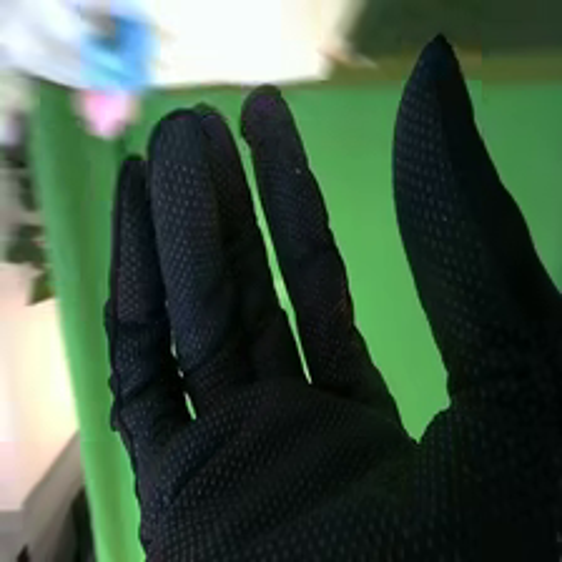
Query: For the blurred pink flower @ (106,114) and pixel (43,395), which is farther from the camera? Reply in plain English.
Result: Of the blurred pink flower @ (106,114) and pixel (43,395), the one farther from the camera is pixel (43,395).
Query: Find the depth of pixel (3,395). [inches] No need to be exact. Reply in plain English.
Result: Pixel (3,395) lies at roughly 88 inches from the camera.
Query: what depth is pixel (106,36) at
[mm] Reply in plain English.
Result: Pixel (106,36) is at a depth of 179 millimetres.
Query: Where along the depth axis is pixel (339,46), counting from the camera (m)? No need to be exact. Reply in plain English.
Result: In camera coordinates, pixel (339,46) has a depth of 0.24 metres.
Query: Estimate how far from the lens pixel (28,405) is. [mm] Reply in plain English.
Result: In camera coordinates, pixel (28,405) has a depth of 2415 millimetres.
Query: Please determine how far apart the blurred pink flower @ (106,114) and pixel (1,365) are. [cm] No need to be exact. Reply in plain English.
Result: A straight line from the blurred pink flower @ (106,114) to pixel (1,365) would be 290 centimetres long.
